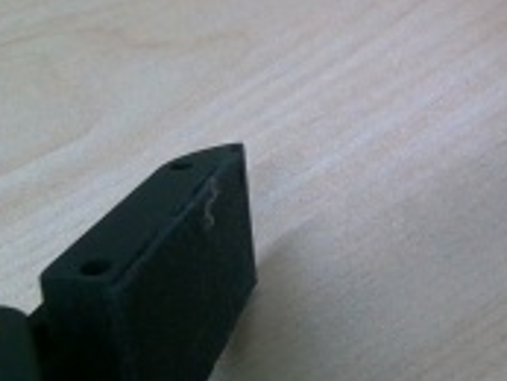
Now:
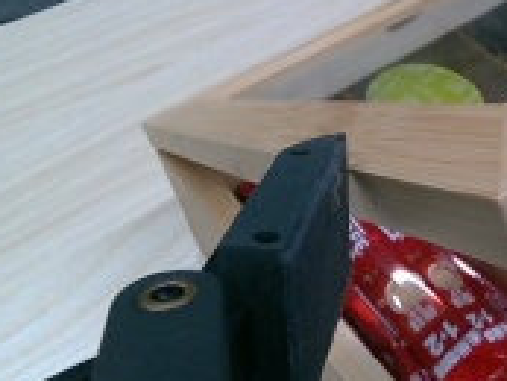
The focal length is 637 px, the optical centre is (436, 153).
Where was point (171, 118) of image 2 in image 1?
out of view
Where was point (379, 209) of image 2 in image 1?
moved
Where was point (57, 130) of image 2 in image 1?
out of view
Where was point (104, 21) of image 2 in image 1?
out of view
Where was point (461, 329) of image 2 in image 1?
out of view
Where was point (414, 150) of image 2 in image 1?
moved
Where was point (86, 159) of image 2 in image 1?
out of view
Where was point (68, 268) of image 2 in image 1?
out of view
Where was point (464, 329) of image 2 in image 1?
out of view
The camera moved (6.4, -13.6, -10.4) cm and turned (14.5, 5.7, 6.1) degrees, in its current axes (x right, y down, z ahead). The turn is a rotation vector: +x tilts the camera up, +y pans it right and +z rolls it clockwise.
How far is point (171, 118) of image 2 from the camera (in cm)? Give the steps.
Same point in image 1: out of view, so can't triangulate
Depth by eye ≈ 24.9 cm
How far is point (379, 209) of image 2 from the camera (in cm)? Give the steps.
Same point in image 1: it moved, so can't triangulate
Depth by eye ≈ 10.3 cm
